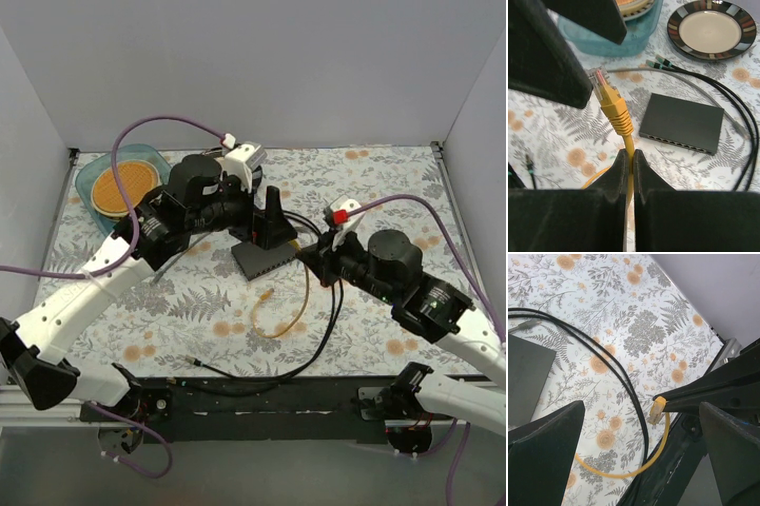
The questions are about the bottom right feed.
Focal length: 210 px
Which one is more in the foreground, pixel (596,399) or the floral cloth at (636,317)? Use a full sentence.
Comparing pixel (596,399) with the floral cloth at (636,317), the nearer to the camera is pixel (596,399).

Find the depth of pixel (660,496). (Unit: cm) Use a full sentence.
The camera depth at pixel (660,496) is 47.4 cm.

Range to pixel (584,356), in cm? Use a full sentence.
The distance between the lens and pixel (584,356) is 47.5 cm.

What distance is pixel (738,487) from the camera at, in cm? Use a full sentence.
In camera coordinates, pixel (738,487) has a depth of 8.5 cm.

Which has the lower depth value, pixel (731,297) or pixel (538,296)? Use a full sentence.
Between pixel (731,297) and pixel (538,296), the one more in the foreground is pixel (538,296).

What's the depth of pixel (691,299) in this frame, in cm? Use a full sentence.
Seen from the camera, pixel (691,299) lies at a depth of 68.8 cm.

